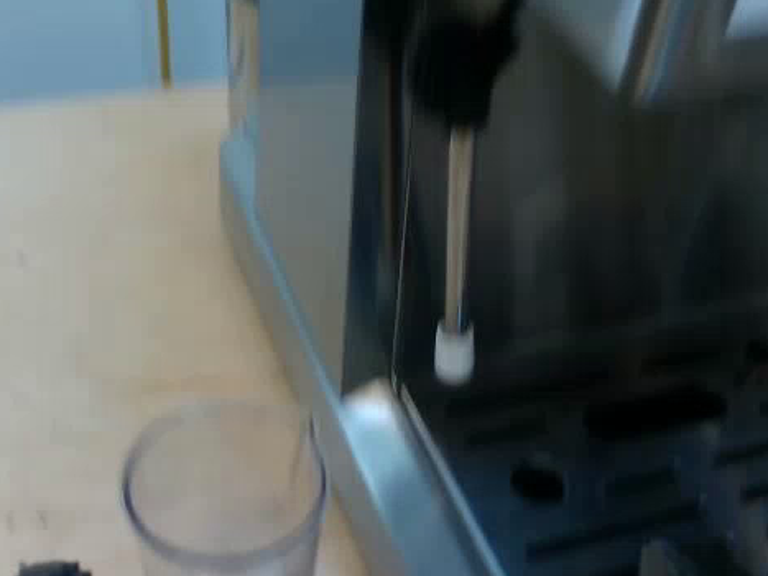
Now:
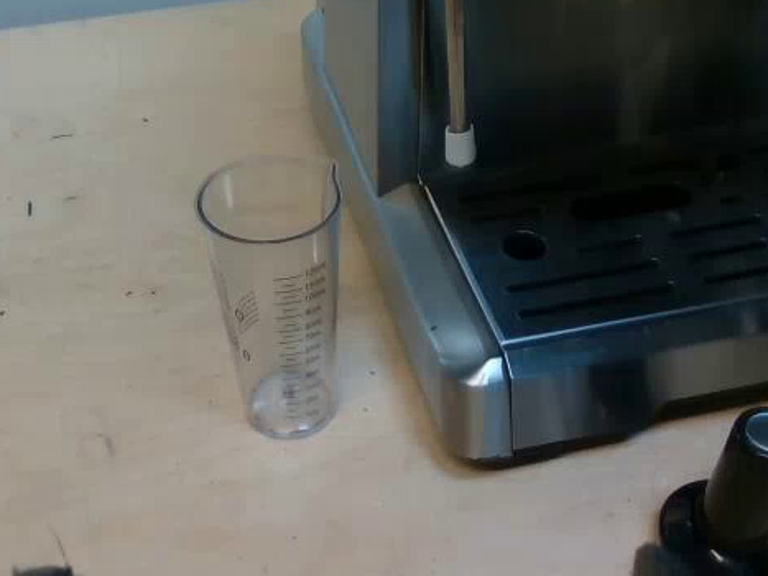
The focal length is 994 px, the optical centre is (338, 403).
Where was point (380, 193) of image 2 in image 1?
[343, 397]
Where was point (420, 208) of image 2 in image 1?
[397, 419]
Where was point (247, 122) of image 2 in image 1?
[152, 260]
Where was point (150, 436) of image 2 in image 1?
out of view
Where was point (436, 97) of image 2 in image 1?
[421, 295]
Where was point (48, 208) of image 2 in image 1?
out of view
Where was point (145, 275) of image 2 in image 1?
[31, 490]
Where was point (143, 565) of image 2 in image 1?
out of view
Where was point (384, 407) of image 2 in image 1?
out of view
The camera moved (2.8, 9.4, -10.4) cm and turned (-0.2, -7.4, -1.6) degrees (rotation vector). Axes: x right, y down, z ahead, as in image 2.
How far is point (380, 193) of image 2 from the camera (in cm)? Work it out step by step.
Match in image 1: (343, 397)
Lens distortion: small
Corrected for the turn = (343, 397) rotated by (0.2, 7.4, 1.6) degrees = (472, 395)
Parallax in y = 395 - 193 = 202 px
Pixels from centre = 395 - 403 = -8 px
Depth = (focal length * move down - pixels from centre * move ahead) / parallax = (994 * 9.4 - (-8) * (-10.4)) / 202 = (9343.6 - 83.2) / 202 = 9260.4 / 202 = 45.8 cm
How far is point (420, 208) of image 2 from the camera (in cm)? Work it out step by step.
Match in image 1: (397, 419)
Lens distortion: small
Corrected for the turn = (397, 419) rotated by (0.2, 7.4, 1.6) degrees = (527, 419)
Parallax in y = 419 - 208 = 211 px
Pixels from centre = 419 - 403 = 16 px
Depth = (focal length * move down - pixels from centre * move ahead) / parallax = (994 * 9.4 - 16 * (-10.4)) / 211 = (9343.6 - (-166.4)) / 211 = 9510 / 211 = 45.1 cm
